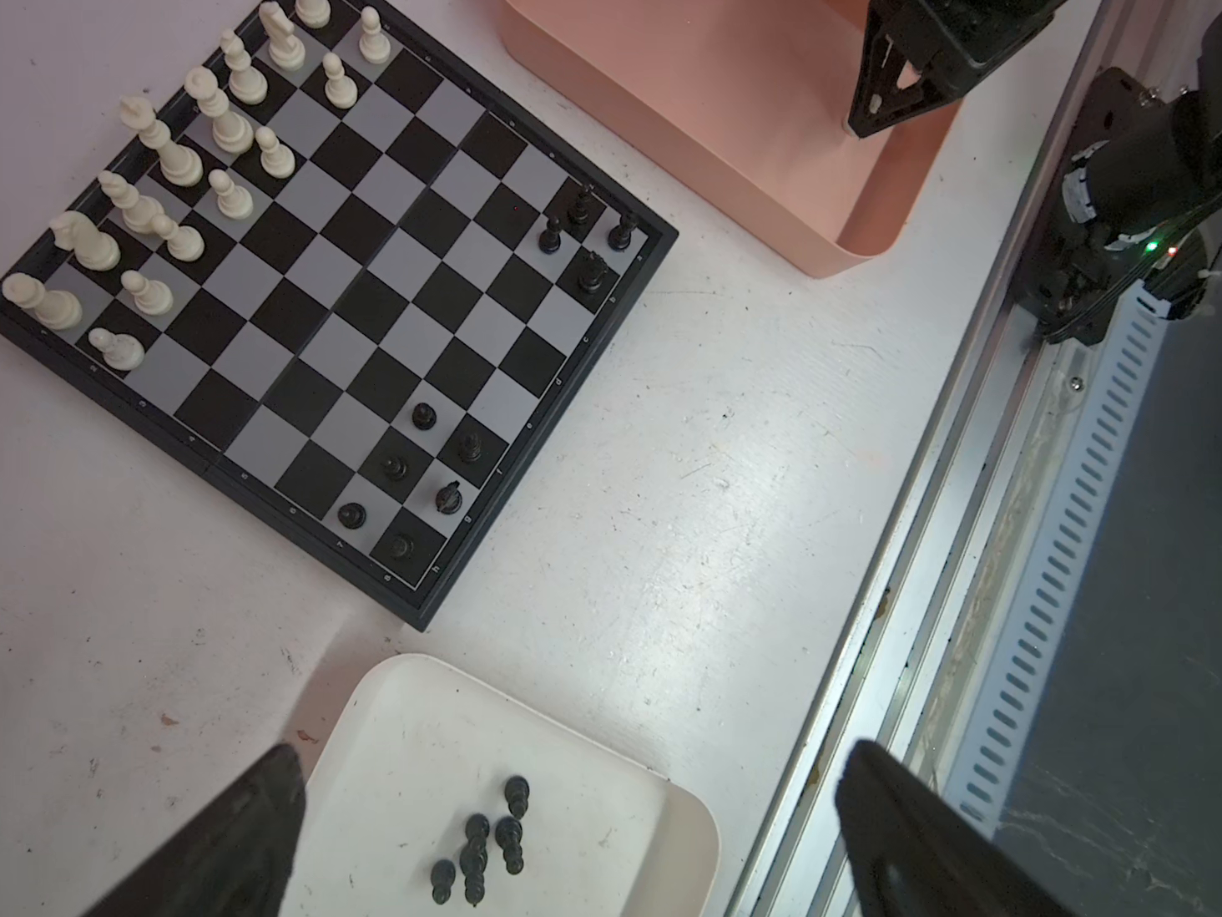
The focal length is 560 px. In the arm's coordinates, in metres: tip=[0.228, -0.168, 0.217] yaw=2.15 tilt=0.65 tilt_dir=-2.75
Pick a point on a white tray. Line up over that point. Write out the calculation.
White tray: at (681, 837)
Spot straight below the gripper: (505, 635)
Gap right in the image ≈ 0.091 m
Gap up in the image ≈ -0.095 m
Image right, in the arm's axes = (cos(yaw), sin(yaw)) = (cos(2.15), sin(2.15)) = (-0.547, 0.837)
Image up, in the arm's axes = (-sin(yaw), cos(yaw)) = (-0.837, -0.547)
Move = gap right × image right + gap up × image up = 0.091 × (-0.547, 0.837) + (-0.095) × (-0.837, -0.547) = (0.030, 0.128) m
New position = tip + move = (0.228, -0.168) + (0.030, 0.128) = (0.258, -0.040) m
Distance to move = √(0.030² + 0.128²) = 0.131 m
Lined up to begin with (within 0.02 m)? 0.131 ≥ 0.02, so no
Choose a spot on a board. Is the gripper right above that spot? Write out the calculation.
Board: at (326, 317)
Spot straight below the gripper: (505, 635)
Gap right in the image ≈ -0.094 m
Gap up in the image ≈ 0.151 m
Image right, in the arm's axes = (cos(yaw), sin(yaw)) = (cos(2.15), sin(2.15)) = (-0.547, 0.837)
Image up, in the arm's axes = (-sin(yaw), cos(yaw)) = (-0.837, -0.547)
Move = gap right × image right + gap up × image up = -0.094 × (-0.547, 0.837) + 0.151 × (-0.837, -0.547) = (-0.075, -0.161) m
New position = tip + move = (0.228, -0.168) + (-0.075, -0.161) = (0.153, -0.329) m
Distance to move = √((-0.075)² + (-0.161)²) = 0.178 m
Lined up (within 0.02 m)? 0.178 ≥ 0.02, so no
